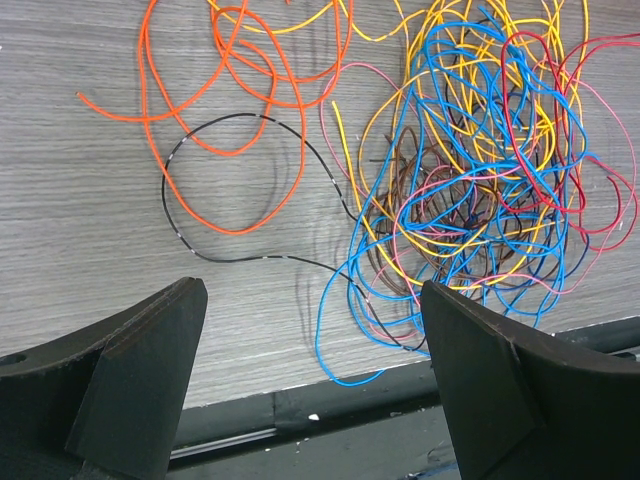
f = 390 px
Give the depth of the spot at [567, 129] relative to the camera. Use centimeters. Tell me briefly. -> The estimated depth of the spot at [567, 129] from the camera is 31.9 centimeters.
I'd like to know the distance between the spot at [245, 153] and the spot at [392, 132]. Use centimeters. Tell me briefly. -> distance from the spot at [245, 153] to the spot at [392, 132] is roughly 10.4 centimeters
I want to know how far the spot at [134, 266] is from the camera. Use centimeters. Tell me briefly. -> From the lens, the spot at [134, 266] is about 23.2 centimeters away.
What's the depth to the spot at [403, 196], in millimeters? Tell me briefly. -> The spot at [403, 196] has a depth from the camera of 284 millimeters.
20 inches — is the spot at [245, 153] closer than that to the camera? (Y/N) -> Y
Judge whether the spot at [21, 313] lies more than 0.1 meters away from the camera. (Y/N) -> Y
